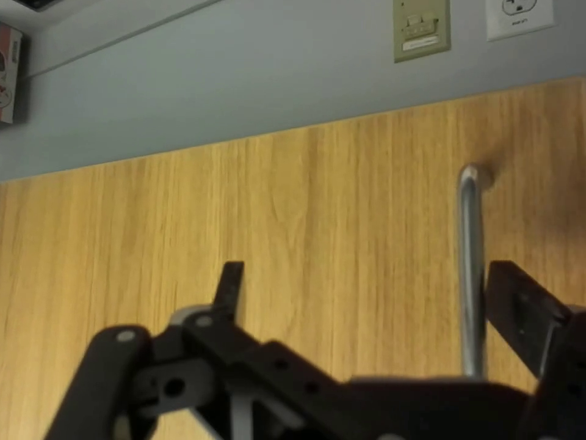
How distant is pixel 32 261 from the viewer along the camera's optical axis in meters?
0.345

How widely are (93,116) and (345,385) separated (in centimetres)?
98.4

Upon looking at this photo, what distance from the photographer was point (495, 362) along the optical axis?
6.62 inches

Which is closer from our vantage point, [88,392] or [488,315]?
[88,392]

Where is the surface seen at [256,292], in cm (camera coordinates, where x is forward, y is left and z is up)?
(22.6, 1.9, -3.7)

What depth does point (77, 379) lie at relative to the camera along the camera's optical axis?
0.092m

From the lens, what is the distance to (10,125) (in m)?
1.116

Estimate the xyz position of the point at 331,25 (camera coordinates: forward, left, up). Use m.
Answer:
(0.642, -0.055, 0.277)

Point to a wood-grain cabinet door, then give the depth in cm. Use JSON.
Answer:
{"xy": [298, 208], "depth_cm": 21.8}

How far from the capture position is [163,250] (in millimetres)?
266

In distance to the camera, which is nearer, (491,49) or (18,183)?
(18,183)

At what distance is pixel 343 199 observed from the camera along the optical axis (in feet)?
0.675

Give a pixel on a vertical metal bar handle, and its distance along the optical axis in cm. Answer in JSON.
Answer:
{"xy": [470, 244], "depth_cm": 15.0}

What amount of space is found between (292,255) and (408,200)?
0.061 metres

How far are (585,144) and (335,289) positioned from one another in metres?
0.110

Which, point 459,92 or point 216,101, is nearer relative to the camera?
point 459,92

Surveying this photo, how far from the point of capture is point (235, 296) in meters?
0.129

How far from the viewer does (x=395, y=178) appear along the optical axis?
194 millimetres

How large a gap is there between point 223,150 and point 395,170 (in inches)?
3.99
